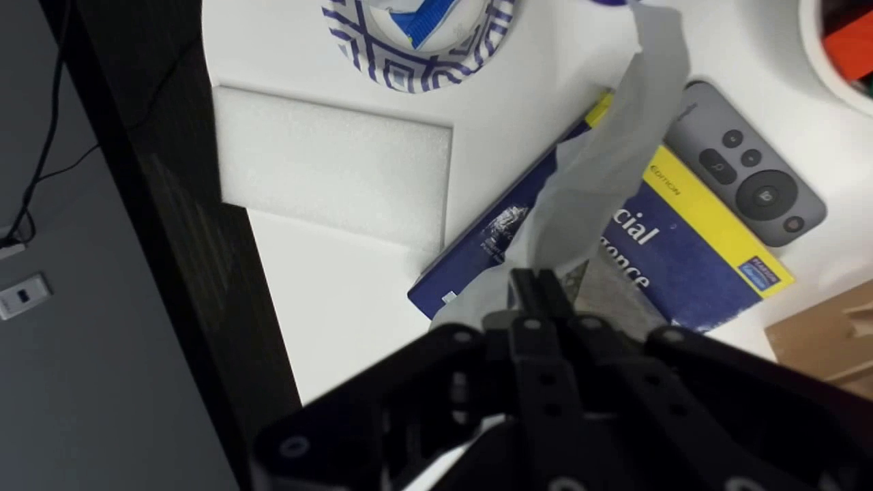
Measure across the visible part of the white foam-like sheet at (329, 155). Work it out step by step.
True size ≈ 11.5 cm
Edge pixels: (316, 224), (338, 108)
Size in the image = √((338 − 316)² + (224 − 108)²) = 118 px
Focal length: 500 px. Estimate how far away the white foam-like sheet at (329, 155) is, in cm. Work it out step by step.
Distance = focal length × true size / size in the image = 500 × 11.5 / 118 = 48.7 cm
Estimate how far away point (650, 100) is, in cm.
17.0
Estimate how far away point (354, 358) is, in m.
0.572
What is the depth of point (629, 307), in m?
0.328
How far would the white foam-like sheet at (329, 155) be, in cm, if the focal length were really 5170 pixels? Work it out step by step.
Distance = focal length × true size / size in the image = 5170 × 11.5 / 118 = 503.9 cm
